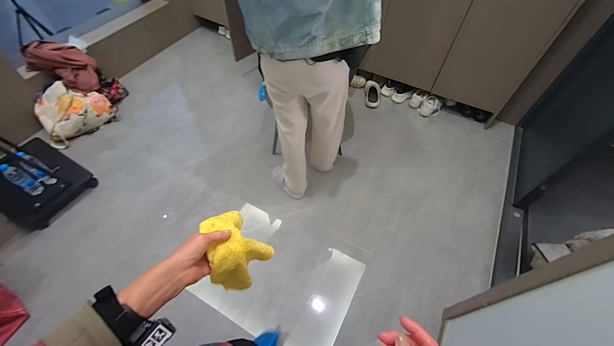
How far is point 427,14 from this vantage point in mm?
1779

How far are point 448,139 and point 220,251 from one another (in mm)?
2046

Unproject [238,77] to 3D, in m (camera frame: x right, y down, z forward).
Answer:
(-0.581, -0.807, 2.386)

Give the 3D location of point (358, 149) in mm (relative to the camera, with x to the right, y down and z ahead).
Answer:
(364, -165, 2007)

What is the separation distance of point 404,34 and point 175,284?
2.096m

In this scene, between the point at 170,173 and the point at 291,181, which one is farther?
the point at 170,173

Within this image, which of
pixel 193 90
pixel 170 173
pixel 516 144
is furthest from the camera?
pixel 193 90

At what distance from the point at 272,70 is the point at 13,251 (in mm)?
1649

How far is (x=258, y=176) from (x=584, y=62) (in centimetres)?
206.9

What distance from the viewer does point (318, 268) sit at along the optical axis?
5.022 feet

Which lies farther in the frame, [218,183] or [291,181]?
[218,183]

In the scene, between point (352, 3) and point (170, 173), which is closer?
point (352, 3)

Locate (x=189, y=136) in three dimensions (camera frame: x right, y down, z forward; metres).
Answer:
(-0.842, -0.259, 2.019)

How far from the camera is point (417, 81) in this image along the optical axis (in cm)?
215.0

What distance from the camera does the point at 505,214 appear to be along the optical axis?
5.414 ft

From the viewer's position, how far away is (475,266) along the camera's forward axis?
1.462 m

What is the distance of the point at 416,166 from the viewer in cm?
189.4

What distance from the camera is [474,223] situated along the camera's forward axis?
162.6cm

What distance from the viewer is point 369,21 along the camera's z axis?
0.874 metres

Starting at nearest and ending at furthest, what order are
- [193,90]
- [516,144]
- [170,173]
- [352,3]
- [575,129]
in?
[352,3], [575,129], [170,173], [516,144], [193,90]

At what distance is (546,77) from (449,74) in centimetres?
60.1

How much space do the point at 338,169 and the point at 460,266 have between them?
2.824ft

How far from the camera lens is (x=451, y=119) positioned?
214.4cm
